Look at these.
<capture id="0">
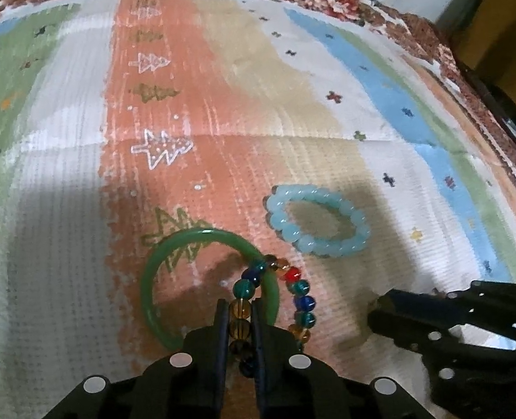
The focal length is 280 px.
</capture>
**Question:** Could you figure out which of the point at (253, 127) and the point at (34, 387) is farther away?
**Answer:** point at (253, 127)

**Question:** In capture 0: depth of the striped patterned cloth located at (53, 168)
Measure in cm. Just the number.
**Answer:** 14

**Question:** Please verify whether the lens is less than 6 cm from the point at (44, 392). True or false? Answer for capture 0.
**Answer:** False.

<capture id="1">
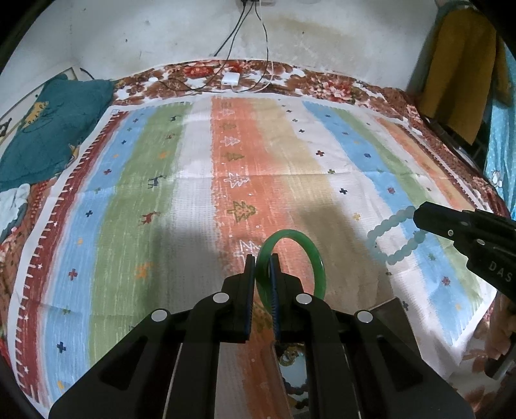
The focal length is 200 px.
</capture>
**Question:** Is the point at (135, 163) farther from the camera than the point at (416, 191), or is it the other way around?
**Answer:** point at (416, 191)

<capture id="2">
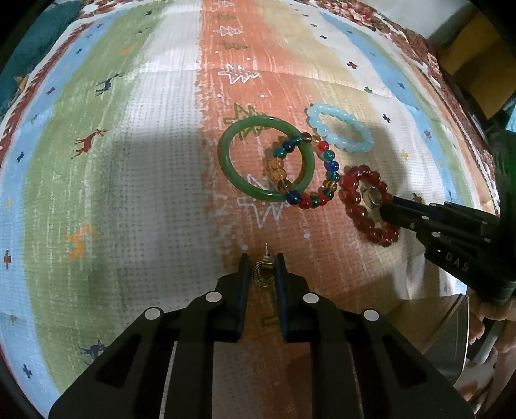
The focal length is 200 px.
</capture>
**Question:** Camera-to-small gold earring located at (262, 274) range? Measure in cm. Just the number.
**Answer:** 12

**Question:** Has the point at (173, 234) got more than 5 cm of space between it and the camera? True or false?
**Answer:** True.

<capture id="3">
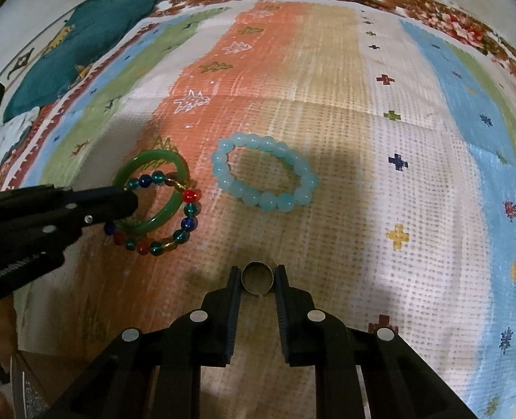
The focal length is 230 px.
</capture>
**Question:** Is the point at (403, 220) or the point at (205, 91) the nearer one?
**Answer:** point at (403, 220)

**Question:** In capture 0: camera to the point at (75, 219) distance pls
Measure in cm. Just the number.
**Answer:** 13

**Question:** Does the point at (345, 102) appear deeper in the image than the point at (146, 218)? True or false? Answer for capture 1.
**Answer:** True.

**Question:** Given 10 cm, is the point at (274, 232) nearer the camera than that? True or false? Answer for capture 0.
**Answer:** False.

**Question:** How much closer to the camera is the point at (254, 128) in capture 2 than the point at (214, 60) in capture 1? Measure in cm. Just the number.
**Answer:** 57

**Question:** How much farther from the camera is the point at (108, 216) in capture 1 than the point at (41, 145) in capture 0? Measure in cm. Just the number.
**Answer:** 10

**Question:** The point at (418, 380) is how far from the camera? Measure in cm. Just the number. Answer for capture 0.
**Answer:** 14

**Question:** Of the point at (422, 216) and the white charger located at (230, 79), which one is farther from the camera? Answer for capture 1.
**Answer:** white charger located at (230, 79)

